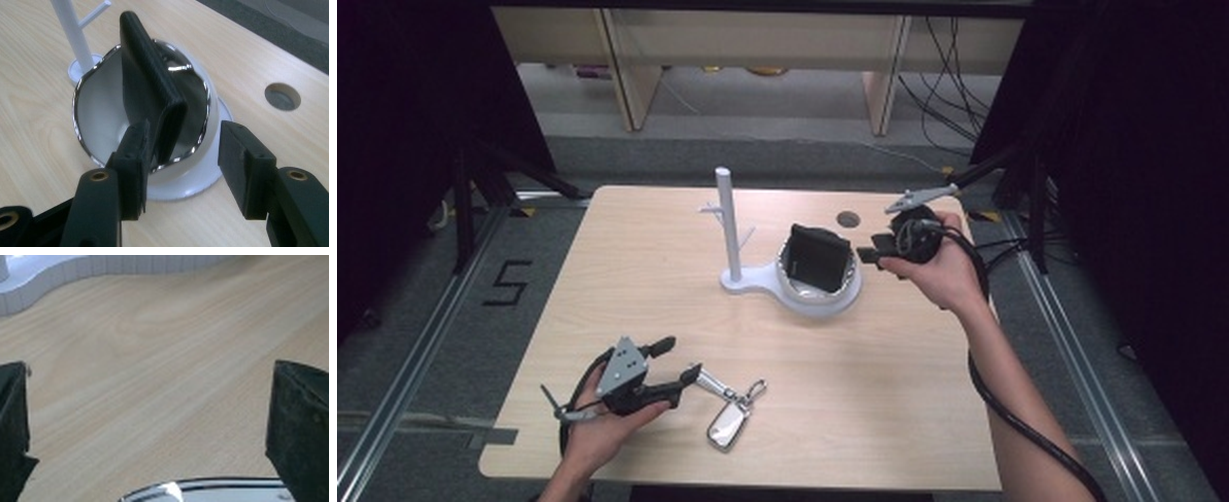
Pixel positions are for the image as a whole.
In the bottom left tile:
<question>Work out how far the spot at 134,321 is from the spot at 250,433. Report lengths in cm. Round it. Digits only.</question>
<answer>10</answer>
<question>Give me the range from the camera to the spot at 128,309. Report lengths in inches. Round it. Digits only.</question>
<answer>10</answer>
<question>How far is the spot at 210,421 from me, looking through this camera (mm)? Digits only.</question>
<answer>183</answer>
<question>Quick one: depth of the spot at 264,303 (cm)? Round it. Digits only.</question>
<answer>26</answer>
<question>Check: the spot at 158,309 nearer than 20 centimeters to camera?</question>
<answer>No.</answer>
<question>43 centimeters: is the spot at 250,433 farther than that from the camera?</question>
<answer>No.</answer>
